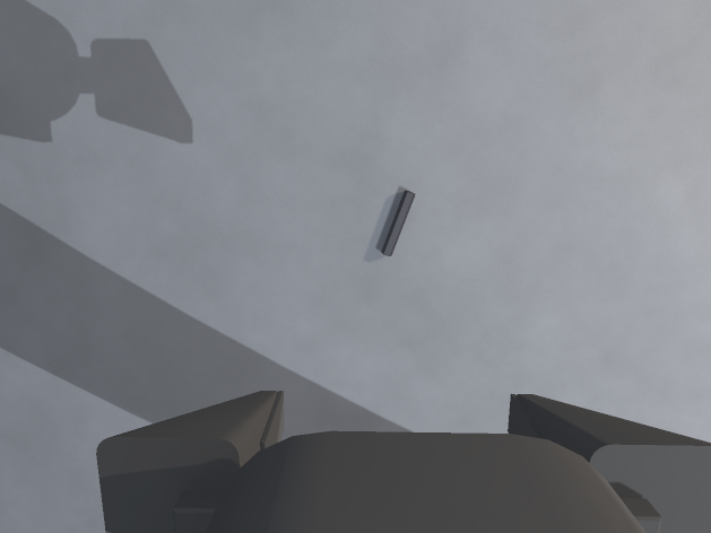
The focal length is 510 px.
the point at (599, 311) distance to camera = 30.2 centimetres
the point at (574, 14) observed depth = 26.2 centimetres
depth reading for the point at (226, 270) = 30.1 centimetres
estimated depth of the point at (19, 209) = 29.5 centimetres
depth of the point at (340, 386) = 31.9 centimetres
